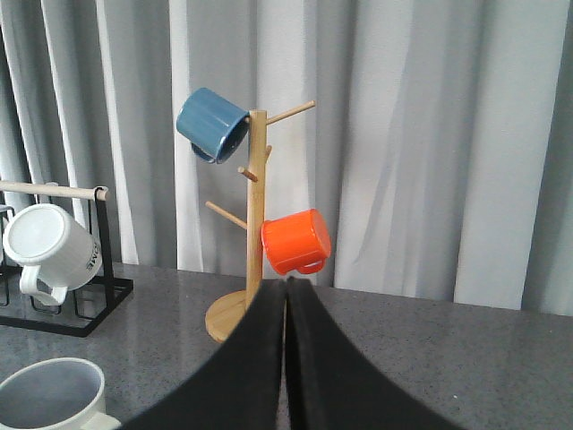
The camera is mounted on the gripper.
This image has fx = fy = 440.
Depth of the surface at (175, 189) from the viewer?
72.9 cm
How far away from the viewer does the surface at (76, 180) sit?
74.0 cm
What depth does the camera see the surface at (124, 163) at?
71.0 cm
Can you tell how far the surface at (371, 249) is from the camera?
68.1 cm
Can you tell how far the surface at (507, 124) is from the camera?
57.8 cm
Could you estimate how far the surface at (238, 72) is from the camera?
67.3 cm
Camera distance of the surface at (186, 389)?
6.6 cm
